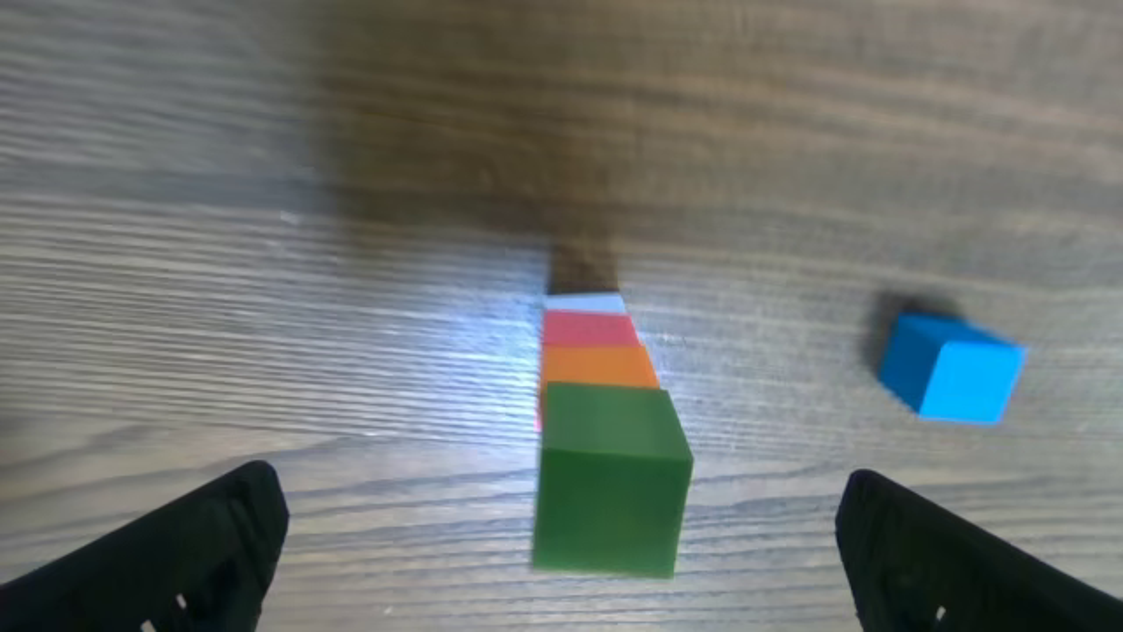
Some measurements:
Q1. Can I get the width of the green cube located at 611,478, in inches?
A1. around 1.0 inches

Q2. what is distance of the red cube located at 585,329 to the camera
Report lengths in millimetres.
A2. around 156 millimetres

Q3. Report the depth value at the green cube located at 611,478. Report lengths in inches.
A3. around 3.8 inches

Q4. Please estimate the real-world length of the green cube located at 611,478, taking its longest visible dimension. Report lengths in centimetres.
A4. around 3.5 centimetres

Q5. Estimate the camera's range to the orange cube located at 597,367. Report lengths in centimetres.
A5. around 13.0 centimetres

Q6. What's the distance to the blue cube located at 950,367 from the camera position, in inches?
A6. around 6.9 inches

